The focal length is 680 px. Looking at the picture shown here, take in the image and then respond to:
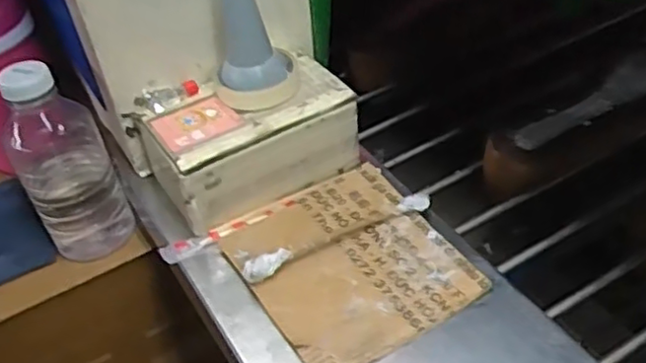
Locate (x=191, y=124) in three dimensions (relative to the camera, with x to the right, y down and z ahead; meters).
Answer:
(-0.131, -0.057, 0.678)

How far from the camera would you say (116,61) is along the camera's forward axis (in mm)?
677

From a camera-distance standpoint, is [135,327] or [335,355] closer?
[335,355]

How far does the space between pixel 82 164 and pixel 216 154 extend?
18.4 cm

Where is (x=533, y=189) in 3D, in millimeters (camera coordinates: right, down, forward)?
(229, 9, 735)

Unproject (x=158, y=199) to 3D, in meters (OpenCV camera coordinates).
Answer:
(-0.182, 0.020, 0.750)

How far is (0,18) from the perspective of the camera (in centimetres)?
72.5

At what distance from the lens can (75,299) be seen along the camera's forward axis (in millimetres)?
763

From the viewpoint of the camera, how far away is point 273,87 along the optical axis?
2.245ft

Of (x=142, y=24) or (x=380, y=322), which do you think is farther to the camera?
(x=142, y=24)

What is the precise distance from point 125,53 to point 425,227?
342mm

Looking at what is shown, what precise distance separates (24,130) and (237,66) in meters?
0.232

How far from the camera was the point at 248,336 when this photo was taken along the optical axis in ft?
1.878

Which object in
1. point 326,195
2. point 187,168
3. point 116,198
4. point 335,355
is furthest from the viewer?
point 116,198

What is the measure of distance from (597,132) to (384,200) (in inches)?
10.55

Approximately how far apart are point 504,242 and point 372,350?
38.4 cm

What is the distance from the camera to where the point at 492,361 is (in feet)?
1.776

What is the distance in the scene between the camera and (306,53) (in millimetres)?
762

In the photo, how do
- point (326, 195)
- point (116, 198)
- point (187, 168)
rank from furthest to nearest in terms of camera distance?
point (116, 198) > point (326, 195) > point (187, 168)

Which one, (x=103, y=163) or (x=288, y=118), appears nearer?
(x=288, y=118)

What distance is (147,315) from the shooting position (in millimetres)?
838

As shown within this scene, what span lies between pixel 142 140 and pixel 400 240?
0.296 m

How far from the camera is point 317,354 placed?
0.548 metres
